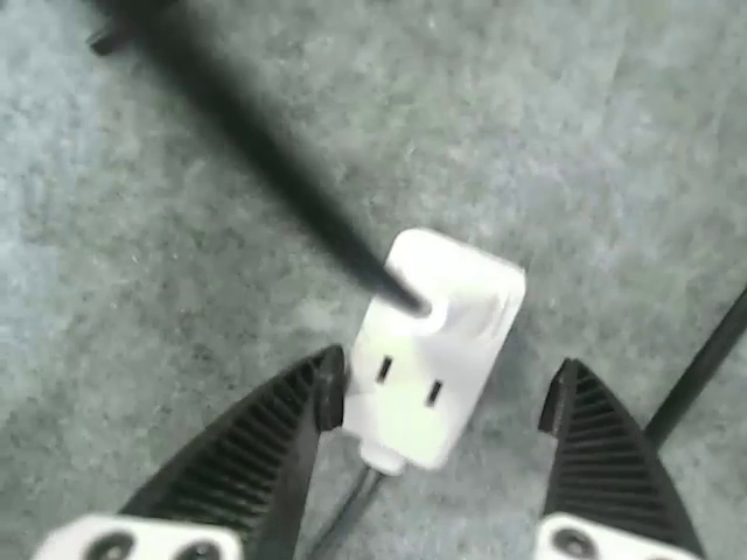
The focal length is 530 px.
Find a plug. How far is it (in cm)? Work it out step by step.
Position in the image: (418, 368)
Edge pixels: (376, 468), (468, 247)
Apparent size = sqrt((468 - 376)**2 + (468 - 247)**2) = 239 px
Actual size ~ 5.8 cm
Distance = focal length * actual size / apparent size = 530 * 5.8 / 239 = 12.9 cm
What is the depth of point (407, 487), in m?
0.146
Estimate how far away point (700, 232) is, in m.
0.138
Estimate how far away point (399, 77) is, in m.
0.141
